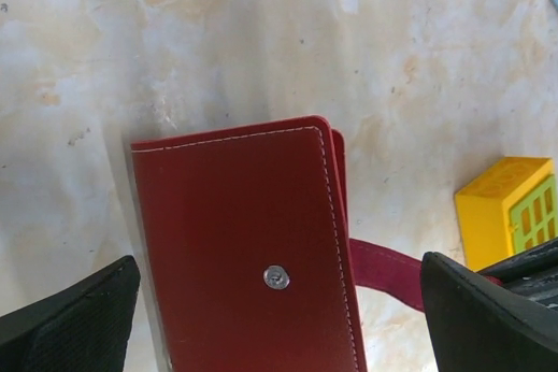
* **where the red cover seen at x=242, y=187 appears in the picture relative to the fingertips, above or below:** above
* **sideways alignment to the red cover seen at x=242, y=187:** 1.3 centimetres to the left
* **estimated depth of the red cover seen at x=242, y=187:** 15.2 centimetres
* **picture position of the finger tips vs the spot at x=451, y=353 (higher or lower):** higher
